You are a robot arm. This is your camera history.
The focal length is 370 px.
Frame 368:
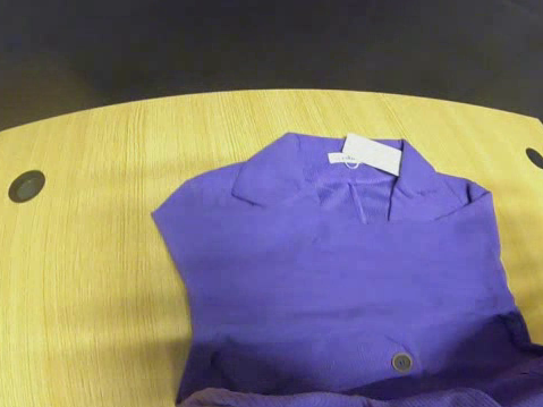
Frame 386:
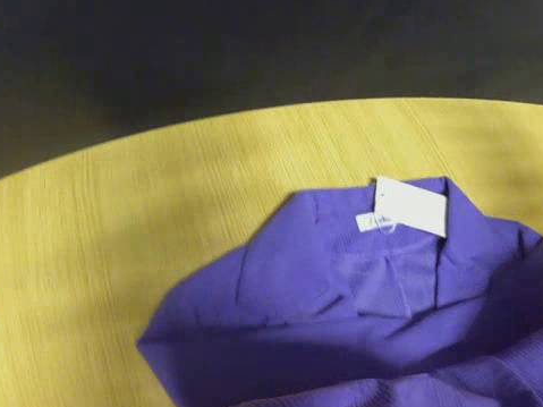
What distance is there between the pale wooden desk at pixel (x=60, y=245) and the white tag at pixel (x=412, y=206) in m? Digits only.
0.367
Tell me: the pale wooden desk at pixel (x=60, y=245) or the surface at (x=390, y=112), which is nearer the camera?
pale wooden desk at pixel (x=60, y=245)
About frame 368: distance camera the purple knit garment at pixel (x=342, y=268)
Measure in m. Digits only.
0.395
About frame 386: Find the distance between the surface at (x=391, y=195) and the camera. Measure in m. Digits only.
0.368
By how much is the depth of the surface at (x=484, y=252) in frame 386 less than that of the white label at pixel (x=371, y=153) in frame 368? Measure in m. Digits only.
0.152
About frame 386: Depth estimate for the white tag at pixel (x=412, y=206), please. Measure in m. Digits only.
0.365
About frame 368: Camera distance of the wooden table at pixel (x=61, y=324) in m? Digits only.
0.334
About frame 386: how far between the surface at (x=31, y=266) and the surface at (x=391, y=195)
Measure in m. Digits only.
0.386
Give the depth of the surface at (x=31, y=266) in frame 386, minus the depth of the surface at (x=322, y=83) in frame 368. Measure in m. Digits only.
-0.262
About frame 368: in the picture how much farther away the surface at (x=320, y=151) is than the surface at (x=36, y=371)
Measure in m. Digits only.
0.202
